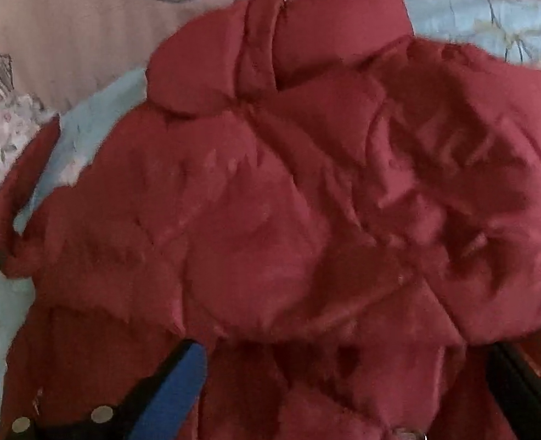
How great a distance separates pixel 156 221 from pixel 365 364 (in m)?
0.156

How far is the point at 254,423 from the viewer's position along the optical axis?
150mm

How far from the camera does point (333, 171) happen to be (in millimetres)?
193

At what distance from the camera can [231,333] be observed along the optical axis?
0.567 ft

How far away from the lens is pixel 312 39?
0.814ft

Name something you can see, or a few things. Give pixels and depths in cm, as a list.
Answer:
- red puffy jacket (314, 220): 18.9 cm

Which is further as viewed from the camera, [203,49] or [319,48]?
[203,49]

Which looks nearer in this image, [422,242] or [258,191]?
[422,242]

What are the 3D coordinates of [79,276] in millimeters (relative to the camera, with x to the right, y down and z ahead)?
(-157, 41, 241)

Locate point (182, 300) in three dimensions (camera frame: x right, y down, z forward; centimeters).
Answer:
(-5.3, 4.6, 19.1)

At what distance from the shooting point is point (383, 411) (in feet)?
0.413

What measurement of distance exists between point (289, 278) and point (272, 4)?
24.2cm

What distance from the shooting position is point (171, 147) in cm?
24.8

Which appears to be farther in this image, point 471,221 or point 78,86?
point 78,86

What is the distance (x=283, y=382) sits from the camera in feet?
0.518

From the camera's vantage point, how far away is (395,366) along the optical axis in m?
0.134

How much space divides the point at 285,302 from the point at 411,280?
2.41 inches

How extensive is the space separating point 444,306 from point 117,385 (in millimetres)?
212
